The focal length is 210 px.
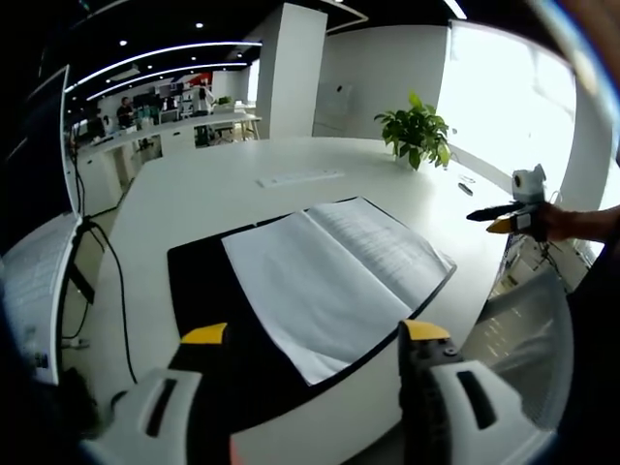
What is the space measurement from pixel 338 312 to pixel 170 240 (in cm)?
33.5

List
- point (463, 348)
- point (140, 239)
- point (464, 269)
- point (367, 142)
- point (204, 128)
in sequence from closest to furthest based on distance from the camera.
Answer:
point (463, 348) < point (140, 239) < point (464, 269) < point (367, 142) < point (204, 128)

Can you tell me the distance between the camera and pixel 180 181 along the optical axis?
0.543 meters

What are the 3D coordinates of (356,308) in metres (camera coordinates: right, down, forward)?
(0.058, 0.104, 0.263)

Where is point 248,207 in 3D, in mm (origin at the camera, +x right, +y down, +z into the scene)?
(-149, -56, 450)

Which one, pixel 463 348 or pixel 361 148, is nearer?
pixel 463 348

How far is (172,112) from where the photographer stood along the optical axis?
2762 mm

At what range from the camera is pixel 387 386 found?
178 mm

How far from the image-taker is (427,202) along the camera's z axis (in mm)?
596

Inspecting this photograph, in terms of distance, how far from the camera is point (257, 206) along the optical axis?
45.7cm

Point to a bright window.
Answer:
[499,97]

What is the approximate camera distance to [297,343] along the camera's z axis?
218mm

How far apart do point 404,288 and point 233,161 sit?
27.99 inches

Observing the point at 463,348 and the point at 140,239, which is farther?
the point at 140,239

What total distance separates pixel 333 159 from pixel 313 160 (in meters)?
0.096

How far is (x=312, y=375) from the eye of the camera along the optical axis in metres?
0.186

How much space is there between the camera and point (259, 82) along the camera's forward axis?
240.9cm

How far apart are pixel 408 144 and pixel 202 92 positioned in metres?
4.431
